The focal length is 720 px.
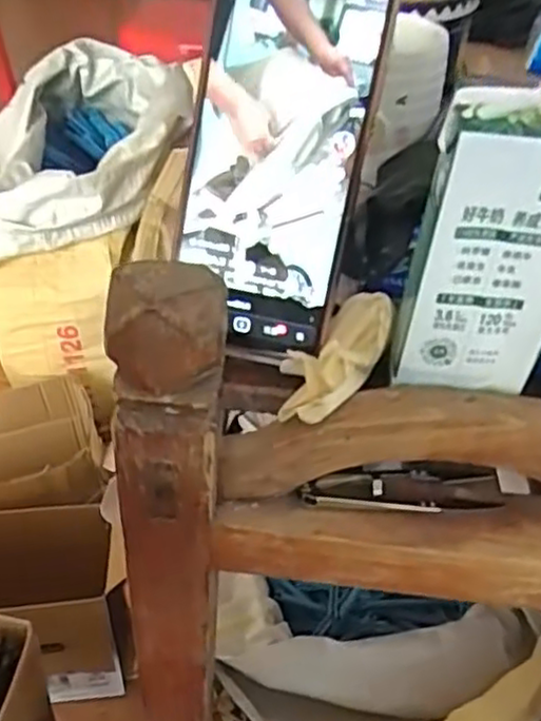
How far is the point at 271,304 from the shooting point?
341 millimetres

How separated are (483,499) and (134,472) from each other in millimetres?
176

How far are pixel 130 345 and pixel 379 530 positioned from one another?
152 mm

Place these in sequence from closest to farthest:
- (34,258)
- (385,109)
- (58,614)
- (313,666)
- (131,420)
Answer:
(131,420) → (385,109) → (313,666) → (58,614) → (34,258)

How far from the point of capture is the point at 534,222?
26.8 centimetres

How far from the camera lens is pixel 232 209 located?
0.340 metres

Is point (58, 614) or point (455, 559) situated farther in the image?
point (58, 614)

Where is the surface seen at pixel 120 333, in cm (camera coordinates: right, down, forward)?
(-5.6, -0.9, 27.2)

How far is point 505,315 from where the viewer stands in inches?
11.56

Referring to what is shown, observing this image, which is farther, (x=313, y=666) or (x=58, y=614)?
(x=58, y=614)

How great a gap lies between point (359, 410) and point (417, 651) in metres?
0.285

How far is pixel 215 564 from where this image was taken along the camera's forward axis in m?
0.354

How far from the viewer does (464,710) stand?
46.5cm

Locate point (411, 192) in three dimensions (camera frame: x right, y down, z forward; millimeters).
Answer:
(58, -68, 321)

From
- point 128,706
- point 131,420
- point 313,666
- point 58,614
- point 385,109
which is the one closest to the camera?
point 131,420

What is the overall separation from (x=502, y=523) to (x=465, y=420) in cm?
7.9

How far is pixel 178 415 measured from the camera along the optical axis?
0.991 ft

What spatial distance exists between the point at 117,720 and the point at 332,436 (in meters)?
0.786

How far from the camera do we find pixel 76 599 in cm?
78.0

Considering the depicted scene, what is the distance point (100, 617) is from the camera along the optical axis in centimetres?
79.0

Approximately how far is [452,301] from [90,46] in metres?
1.117

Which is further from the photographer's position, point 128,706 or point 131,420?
point 128,706

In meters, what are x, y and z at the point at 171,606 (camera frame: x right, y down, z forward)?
(-0.055, 0.137, 0.382)
